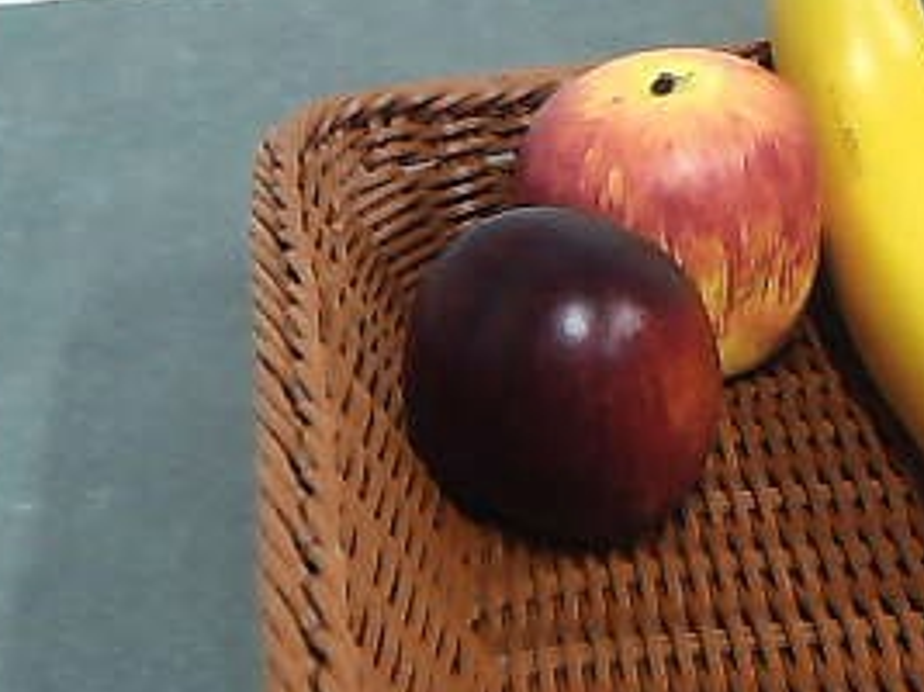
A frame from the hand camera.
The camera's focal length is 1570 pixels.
estimated width of the dark red-purple fruit: 6.2 cm
